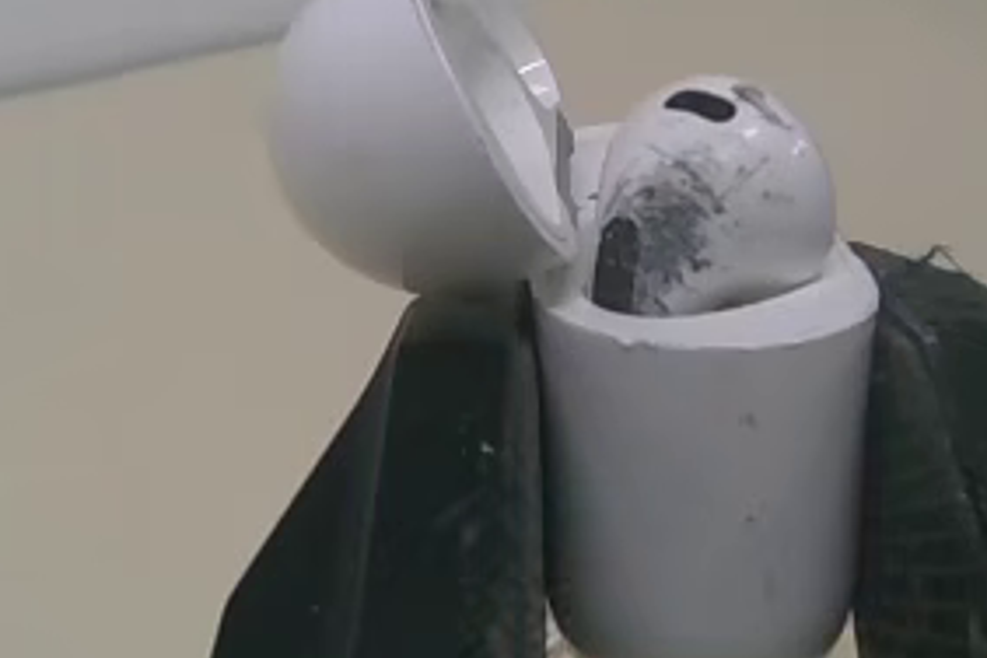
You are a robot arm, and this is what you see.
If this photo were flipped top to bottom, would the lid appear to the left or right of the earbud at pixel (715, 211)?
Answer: left
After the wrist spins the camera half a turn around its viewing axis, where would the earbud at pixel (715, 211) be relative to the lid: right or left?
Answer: left
